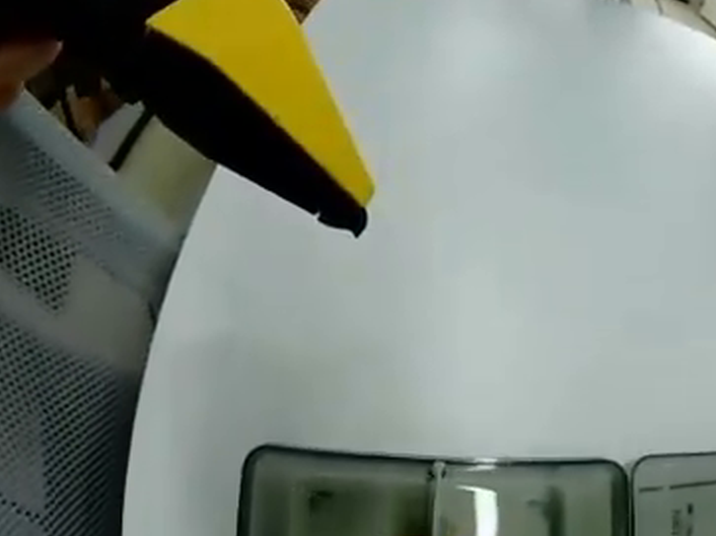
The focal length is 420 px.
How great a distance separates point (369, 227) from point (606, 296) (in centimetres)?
12.3

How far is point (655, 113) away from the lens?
26.7 cm

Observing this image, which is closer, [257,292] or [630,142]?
[257,292]

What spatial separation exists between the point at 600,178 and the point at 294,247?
18.3 centimetres

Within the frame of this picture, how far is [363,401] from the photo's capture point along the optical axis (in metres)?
0.162

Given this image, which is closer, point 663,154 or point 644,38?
point 663,154

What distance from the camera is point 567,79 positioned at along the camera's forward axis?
0.289 m

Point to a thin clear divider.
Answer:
[434, 503]

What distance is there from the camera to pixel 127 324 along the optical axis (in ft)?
0.654

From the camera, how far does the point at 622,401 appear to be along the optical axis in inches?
5.82

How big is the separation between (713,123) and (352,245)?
0.351 m

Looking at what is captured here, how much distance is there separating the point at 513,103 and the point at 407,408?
226 mm

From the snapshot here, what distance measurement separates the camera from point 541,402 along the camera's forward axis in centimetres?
15.3

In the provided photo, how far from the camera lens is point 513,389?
157 millimetres

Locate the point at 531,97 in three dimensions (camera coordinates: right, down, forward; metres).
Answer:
(0.119, -0.132, 0.272)

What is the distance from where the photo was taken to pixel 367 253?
7.99 inches

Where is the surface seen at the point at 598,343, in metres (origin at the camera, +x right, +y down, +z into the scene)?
(0.108, 0.031, 0.164)
